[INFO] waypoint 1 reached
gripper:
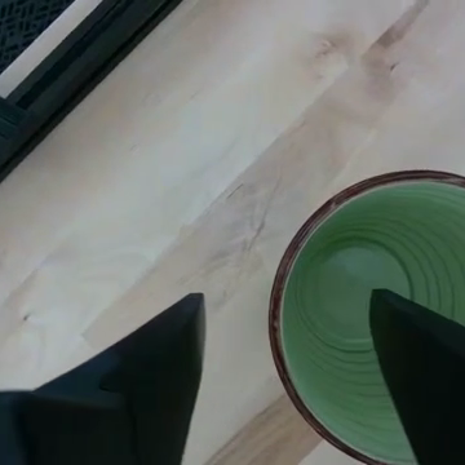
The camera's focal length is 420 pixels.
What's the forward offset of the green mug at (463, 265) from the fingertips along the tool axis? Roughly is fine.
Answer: 5 cm
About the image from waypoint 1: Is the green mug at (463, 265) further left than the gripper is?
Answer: Nope
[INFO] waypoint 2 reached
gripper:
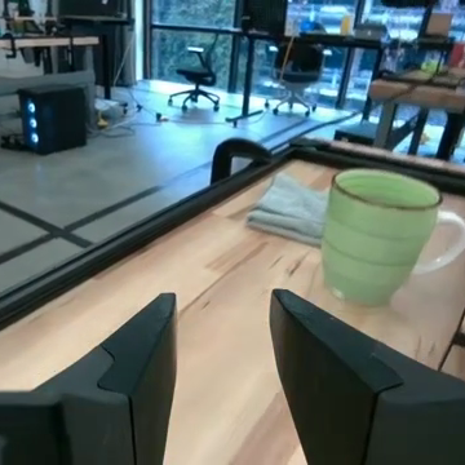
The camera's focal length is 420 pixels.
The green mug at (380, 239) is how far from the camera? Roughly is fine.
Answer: 33 cm
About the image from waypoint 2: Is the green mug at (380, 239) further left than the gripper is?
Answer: Nope
